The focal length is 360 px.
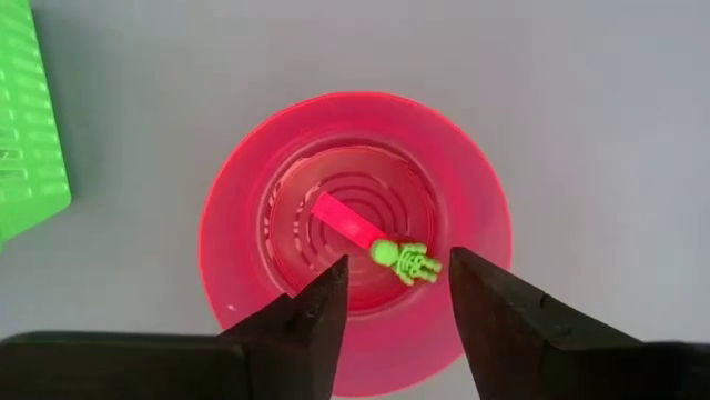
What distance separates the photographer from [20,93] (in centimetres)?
13.3

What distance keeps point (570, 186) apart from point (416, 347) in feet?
0.38

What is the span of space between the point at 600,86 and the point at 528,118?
0.04 meters

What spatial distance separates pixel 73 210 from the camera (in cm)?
16.5

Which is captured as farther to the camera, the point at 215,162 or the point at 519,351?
the point at 215,162

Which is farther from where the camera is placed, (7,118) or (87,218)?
(87,218)

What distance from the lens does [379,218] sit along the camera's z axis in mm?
176

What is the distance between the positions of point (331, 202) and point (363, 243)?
0.03 m

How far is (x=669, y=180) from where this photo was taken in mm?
194

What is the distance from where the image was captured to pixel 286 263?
0.18m

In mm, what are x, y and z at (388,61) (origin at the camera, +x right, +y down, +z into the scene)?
(14, -67, 169)

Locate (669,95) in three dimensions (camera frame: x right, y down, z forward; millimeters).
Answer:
(163, -57, 186)

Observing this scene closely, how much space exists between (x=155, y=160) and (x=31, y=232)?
0.07 meters

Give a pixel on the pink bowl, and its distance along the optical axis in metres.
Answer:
[240, 222], 0.155 metres

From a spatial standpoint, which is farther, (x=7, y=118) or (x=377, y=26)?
(x=377, y=26)

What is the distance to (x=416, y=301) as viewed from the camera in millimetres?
180

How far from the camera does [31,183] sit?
0.438 ft

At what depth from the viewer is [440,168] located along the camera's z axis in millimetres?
157

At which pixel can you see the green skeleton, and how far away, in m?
(405,259), 0.169 m
